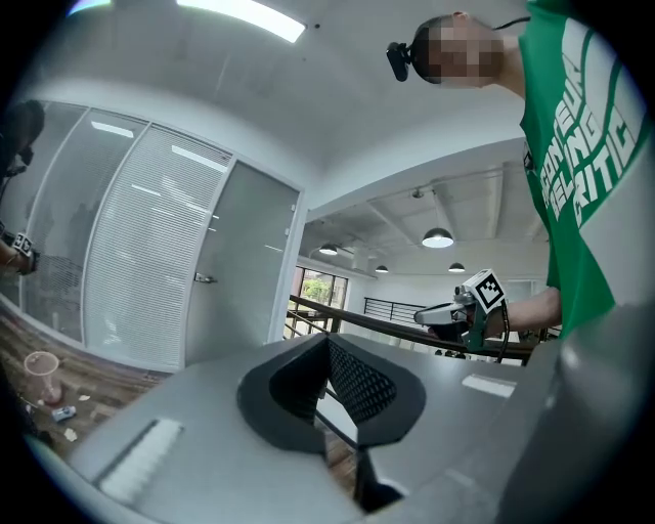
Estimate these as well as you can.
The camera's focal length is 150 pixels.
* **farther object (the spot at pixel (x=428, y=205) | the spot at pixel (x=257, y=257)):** spot at pixel (x=428, y=205)
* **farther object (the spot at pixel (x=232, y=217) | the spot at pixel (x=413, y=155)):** spot at pixel (x=232, y=217)
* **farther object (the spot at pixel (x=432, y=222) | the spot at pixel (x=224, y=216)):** spot at pixel (x=432, y=222)
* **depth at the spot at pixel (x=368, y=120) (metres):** 1.62
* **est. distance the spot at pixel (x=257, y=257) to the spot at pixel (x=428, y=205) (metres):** 3.75
